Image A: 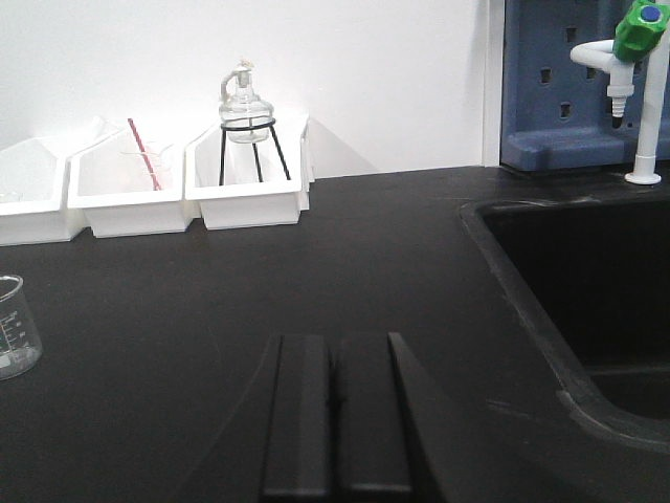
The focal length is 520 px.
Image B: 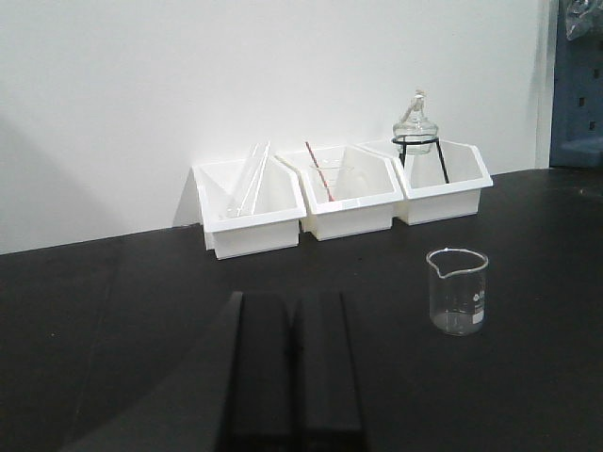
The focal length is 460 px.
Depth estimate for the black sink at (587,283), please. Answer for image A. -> 27.5 inches
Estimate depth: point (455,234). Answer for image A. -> 24.8 inches
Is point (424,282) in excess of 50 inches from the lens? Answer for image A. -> No
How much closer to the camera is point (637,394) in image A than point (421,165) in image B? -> 7.8 inches
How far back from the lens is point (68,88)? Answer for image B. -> 30.6 inches
